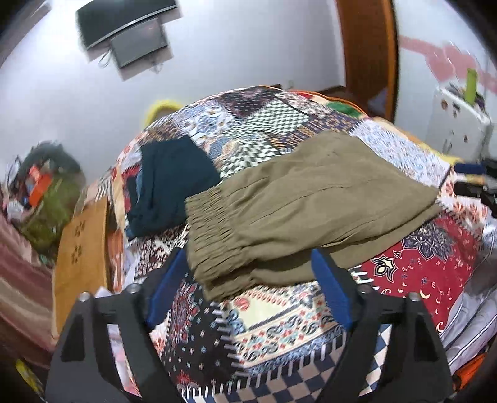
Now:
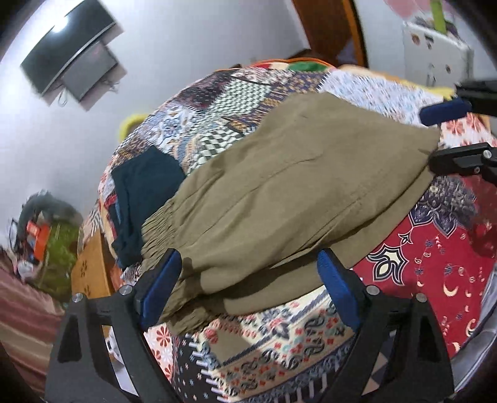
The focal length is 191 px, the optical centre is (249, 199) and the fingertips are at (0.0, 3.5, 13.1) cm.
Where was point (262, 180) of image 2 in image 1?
[310, 191]
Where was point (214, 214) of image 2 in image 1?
[271, 205]
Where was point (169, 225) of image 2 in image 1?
[220, 207]
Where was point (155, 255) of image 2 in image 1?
[203, 228]
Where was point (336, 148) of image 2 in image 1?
[362, 184]
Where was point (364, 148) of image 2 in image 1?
[382, 189]
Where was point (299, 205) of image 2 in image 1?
[337, 215]
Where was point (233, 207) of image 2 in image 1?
[290, 205]
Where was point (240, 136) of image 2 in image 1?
[278, 153]
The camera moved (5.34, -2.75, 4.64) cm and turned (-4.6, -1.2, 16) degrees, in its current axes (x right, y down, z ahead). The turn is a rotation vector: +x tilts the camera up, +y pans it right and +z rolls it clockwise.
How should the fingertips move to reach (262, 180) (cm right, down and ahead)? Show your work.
Match in image 1: (310, 191)
Lens distortion: small
Without the rotation = (310, 191) rotated by (4.6, 1.2, -16) degrees = (308, 158)
Shift in x = 308 − 262 = 46 px
Pixels from centre = 308 − 249 = 59 px
Depth = (focal length × move right − pixels from centre × move ahead) ÷ shift = (191 × 5.34 − 59 × 4.64) ÷ 46 = (1019.94 − 273.76) ÷ 46 = 746.18 ÷ 46 = 16.2 cm
Right of the camera = (x − centre x) × depth ÷ focal length = (262 − 249) × 16.2 ÷ 191 = 1.1 cm
Down from the camera = (y − centre y) × depth ÷ focal length = (180 − 199) × 16.2 ÷ 191 = -1.6 cm
Offset = (right, down, depth) − fingertips = (1.1, -1.6, 16.2) − (0.0, 3.5, 13.1) = (1.1, -5.1, 3.1) cm
Between the fingers? no
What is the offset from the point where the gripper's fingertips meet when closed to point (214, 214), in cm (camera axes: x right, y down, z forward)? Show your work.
Match in image 1: (271, 205)
Lens distortion: small
Without the rotation = (271, 205) rotated by (4.6, 1.2, -16) degrees = (274, 183)
Shift in x = 274 − 214 = 60 px
Pixels from centre = 274 − 249 = 25 px
Depth = (focal length × move right − pixels from centre × move ahead) ÷ shift = (191 × 5.34 − 25 × 4.64) ÷ 60 = (1019.94 − 116) ÷ 60 = 903.94 ÷ 60 = 15.1 cm
Right of the camera = (x − centre x) × depth ÷ focal length = (214 − 249) × 15.1 ÷ 191 = -2.8 cm
Down from the camera = (y − centre y) × depth ÷ focal length = (214 − 199) × 15.1 ÷ 191 = 1.2 cm
Offset = (right, down, depth) − fingertips = (-2.8, 1.2, 15.1) − (0.0, 3.5, 13.1) = (-2.8, -2.3, 2.0) cm
Between the fingers? no
